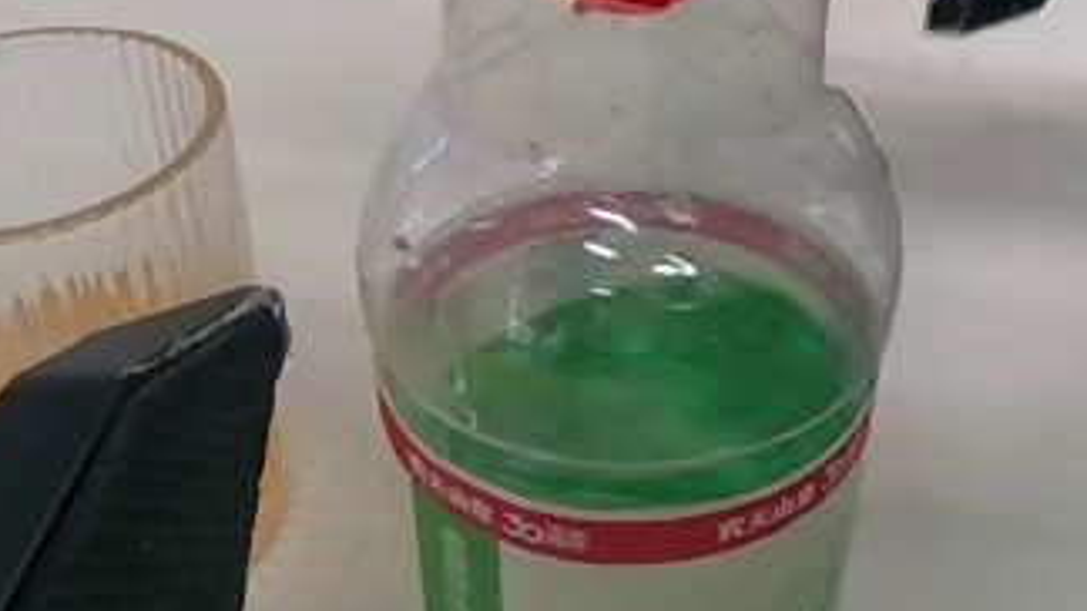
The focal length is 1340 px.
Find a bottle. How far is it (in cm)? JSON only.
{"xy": [629, 256], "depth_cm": 14.1}
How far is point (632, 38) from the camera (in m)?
0.13
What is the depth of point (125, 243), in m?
0.21
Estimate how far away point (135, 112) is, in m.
0.25
